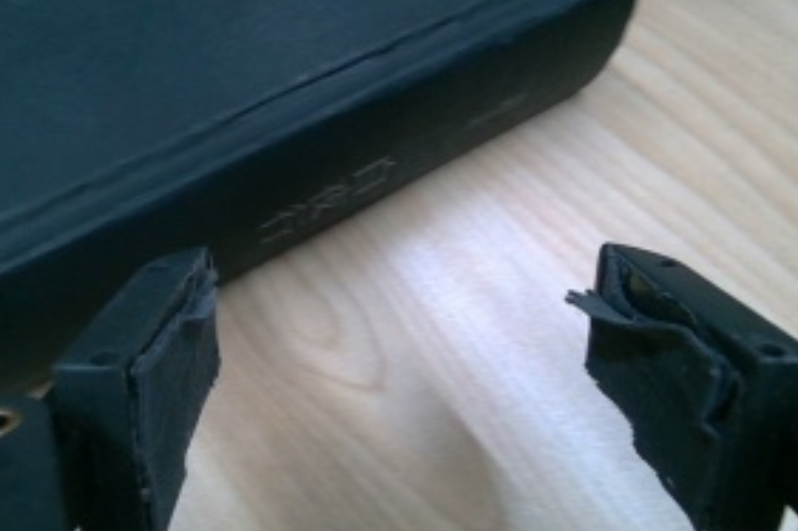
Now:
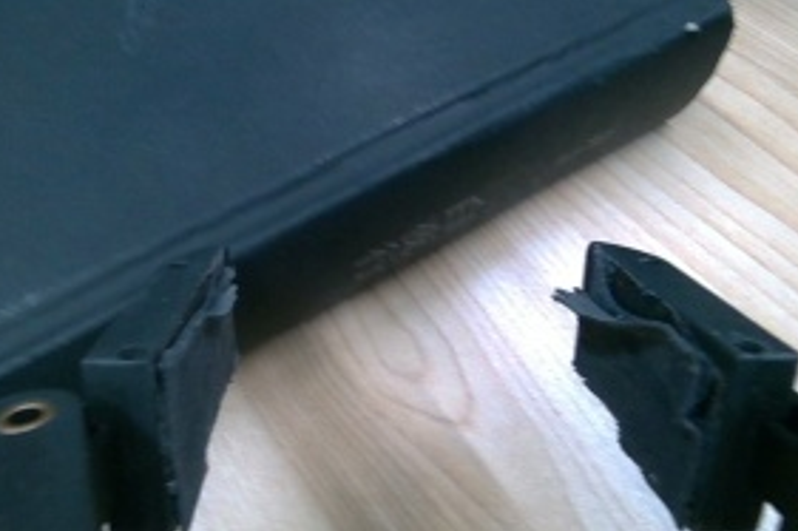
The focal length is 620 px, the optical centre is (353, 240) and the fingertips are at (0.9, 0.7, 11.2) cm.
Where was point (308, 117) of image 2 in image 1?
[208, 73]
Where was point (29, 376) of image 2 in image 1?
out of view
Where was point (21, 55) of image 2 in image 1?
out of view
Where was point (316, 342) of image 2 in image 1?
[225, 310]
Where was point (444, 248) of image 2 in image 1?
[358, 214]
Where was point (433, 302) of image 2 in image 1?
[347, 269]
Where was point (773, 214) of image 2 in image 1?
[680, 180]
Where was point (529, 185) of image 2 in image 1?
[442, 149]
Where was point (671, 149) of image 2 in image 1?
[584, 117]
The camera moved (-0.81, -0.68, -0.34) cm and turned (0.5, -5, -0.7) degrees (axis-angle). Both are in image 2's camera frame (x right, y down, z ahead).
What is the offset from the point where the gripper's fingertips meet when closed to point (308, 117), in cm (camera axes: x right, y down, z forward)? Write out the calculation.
Match in image 1: (208, 73)
Lens distortion: small
Without the rotation = (208, 73) rotated by (-0.5, 5, 0.7) degrees = (266, 80)
Disparity in x = 266 - 308 = -42 px
Pixels from centre = 266 - 353 = -87 px
Depth = (focal length * move right - pixels from centre * move ahead) / disparity = (620 * (-0.81) - (-87) * (-0.34)) / (-42) = (-502.2 - 29.58) / (-42) = -531.78 / (-42) = 12.7 cm
Right of the camera = (x - centre x) * depth / focal length = (308 - 353) * 12.7 / 620 = -0.9 cm
Down from the camera = (y - centre y) * depth / focal length = (117 - 240) * 12.7 / 620 = -2.5 cm
From the fingertips = (right, down, depth) - fingertips = (-0.9, -2.5, 12.7) - (0.9, 0.7, 11.2) = (-1.8, -3.2, 1.5) cm
Would closing now pinch that exact spot? no
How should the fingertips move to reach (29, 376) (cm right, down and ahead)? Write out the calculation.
Match in image 1: out of view, so can't triangulate
Depth ≈ 10.5 cm
Right of the camera = (x - centre x) * depth / focal length = (29 - 353) * 10.5 / 620 = -5.5 cm
Down from the camera = (y - centre y) * depth / focal length = (376 - 240) * 10.5 / 620 = 2.3 cm
From the fingertips = (right, down, depth) - fingertips = (-5.5, 2.3, 10.5) - (0.9, 0.7, 11.2) = (-6.4, 1.6, -0.7) cm
Would closing now pinch that exact spot? no
